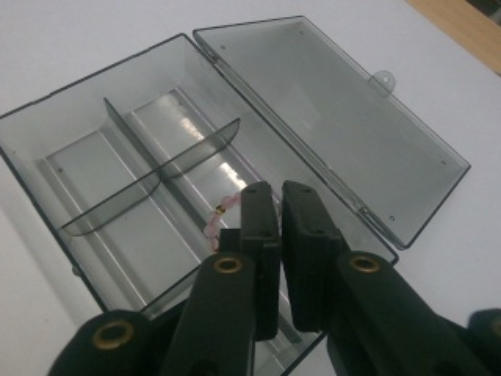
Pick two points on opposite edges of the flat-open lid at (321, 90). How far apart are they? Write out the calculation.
Physical size ≈ 20.4 cm
Edges: (257, 22), (434, 210)
Apparent size = √((434 - 257)² + (210 - 22)²) = 258 px
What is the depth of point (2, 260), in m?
0.18
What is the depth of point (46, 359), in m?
0.17
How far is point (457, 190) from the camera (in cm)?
24.2
